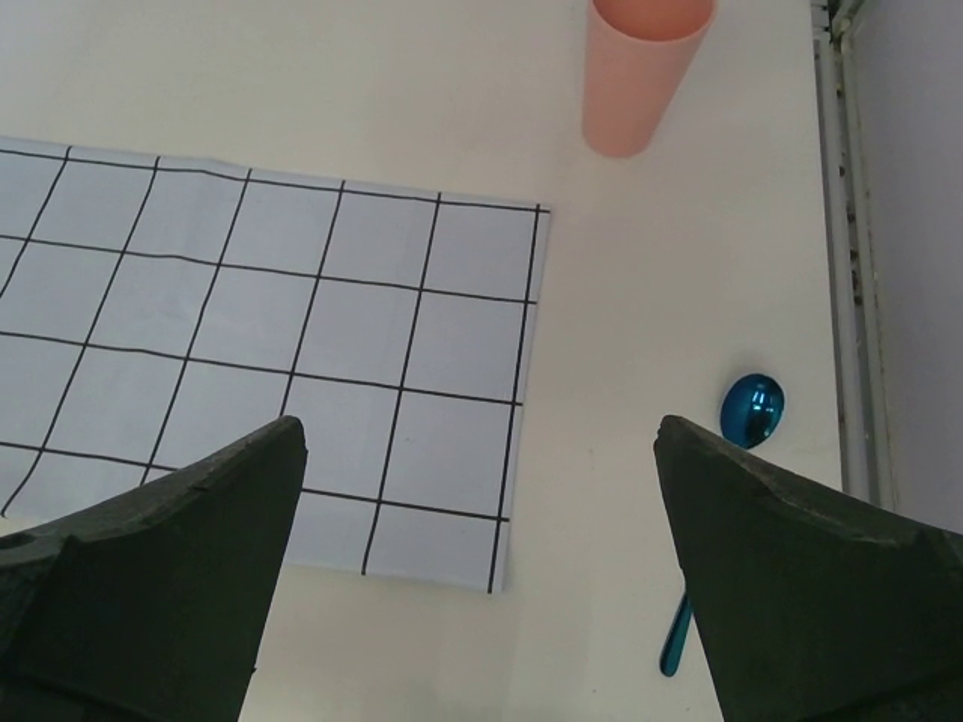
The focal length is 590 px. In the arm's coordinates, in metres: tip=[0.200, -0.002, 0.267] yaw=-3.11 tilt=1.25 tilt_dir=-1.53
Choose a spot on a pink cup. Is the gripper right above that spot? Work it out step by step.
Pink cup: at (643, 44)
Where the gripper would land: (497, 521)
Gap right in the picture ≈ 0.102 m
Gap up in the picture ≈ 0.293 m
Picture right, in the arm's axes = (cos(yaw), sin(yaw)) = (cos(-3.11), sin(-3.11)) = (-1.000, -0.032)
Picture up, in the arm's axes = (-sin(yaw), cos(yaw)) = (0.032, -1.000)
Move = gap right × picture right + gap up × picture up = 0.102 × (-1.000, -0.032) + 0.293 × (0.032, -1.000) = (-0.093, -0.296) m
Target = tip + move = (0.200, -0.002) + (-0.093, -0.296) = (0.107, -0.298) m
Distance to move = √((-0.093)² + (-0.296)²) = 0.310 m
Lined up (within 0.02 m)? 0.310 ≥ 0.02, so no
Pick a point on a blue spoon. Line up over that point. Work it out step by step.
Blue spoon: at (754, 405)
Where the gripper would land: (497, 521)
Gap right in the picture ≈ 0.176 m
Gap up in the picture ≈ 0.072 m
Picture right, in the arm's axes = (cos(yaw), sin(yaw)) = (cos(-3.11), sin(-3.11)) = (-1.000, -0.032)
Picture up, in the arm's axes = (-sin(yaw), cos(yaw)) = (0.032, -1.000)
Move = gap right × picture right + gap up × picture up = 0.176 × (-1.000, -0.032) + 0.072 × (0.032, -1.000) = (-0.174, -0.078) m
Target = tip + move = (0.200, -0.002) + (-0.174, -0.078) = (0.026, -0.080) m
Distance to move = √((-0.174)² + (-0.078)²) = 0.191 m
Lined up to begin with (within 0.02 m)? 0.191 ≥ 0.02, so no
